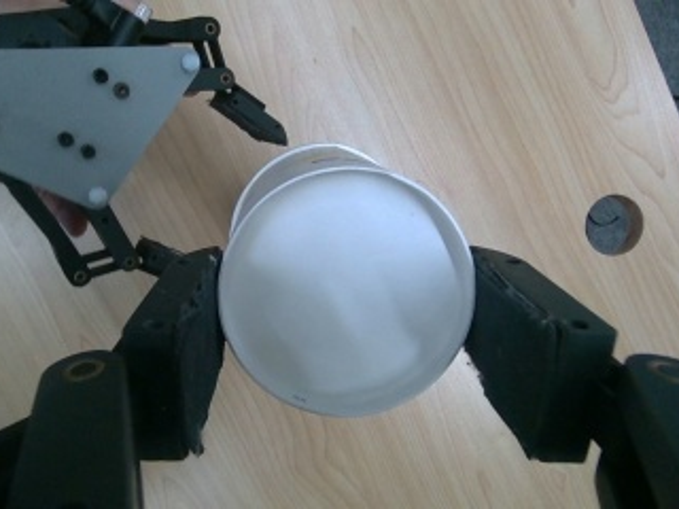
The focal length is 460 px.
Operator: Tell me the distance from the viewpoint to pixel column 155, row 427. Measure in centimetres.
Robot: 7.0 cm, roughly.
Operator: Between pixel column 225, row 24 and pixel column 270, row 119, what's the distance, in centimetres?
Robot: My estimate is 15.1 cm.
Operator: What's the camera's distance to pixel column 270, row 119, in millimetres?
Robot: About 231 mm.
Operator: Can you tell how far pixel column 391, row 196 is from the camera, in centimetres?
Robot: Close to 9.1 cm.
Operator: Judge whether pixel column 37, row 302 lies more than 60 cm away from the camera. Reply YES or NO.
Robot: NO.
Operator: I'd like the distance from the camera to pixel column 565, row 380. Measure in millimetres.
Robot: Depth: 72 mm.
